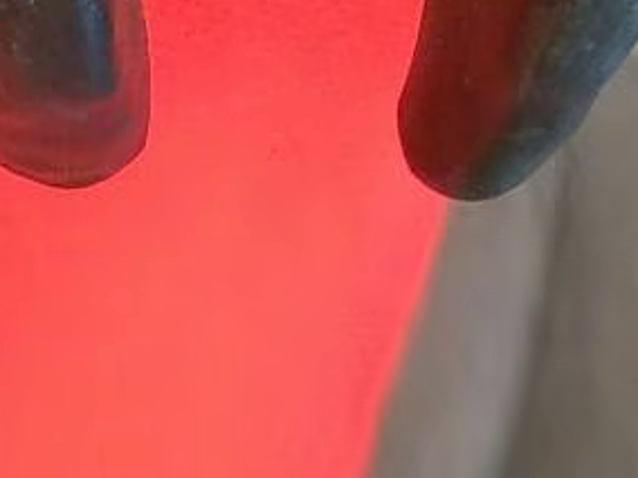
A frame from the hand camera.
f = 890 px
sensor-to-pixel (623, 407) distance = 40 cm
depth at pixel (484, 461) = 39 cm
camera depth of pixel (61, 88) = 7 cm
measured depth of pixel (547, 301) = 39 cm
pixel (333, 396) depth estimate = 33 cm
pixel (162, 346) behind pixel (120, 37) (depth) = 22 cm
